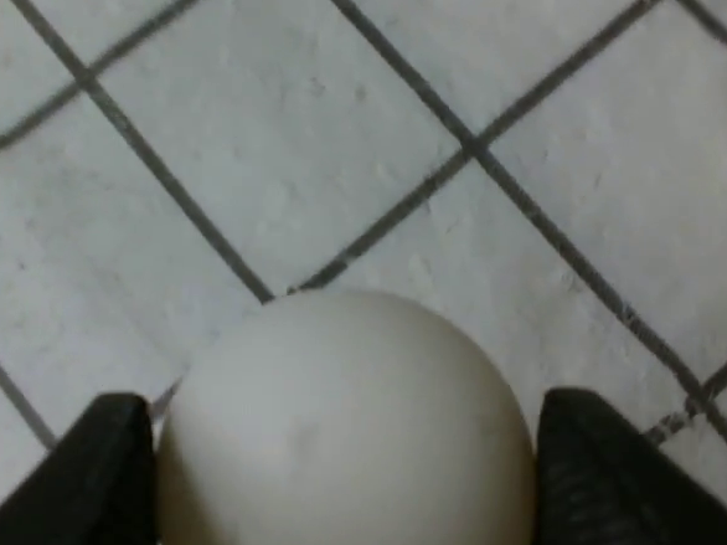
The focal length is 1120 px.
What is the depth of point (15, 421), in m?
0.170
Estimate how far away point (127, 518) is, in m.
0.101
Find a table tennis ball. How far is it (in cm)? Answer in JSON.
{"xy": [345, 503], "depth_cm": 10.2}
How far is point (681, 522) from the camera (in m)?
0.088
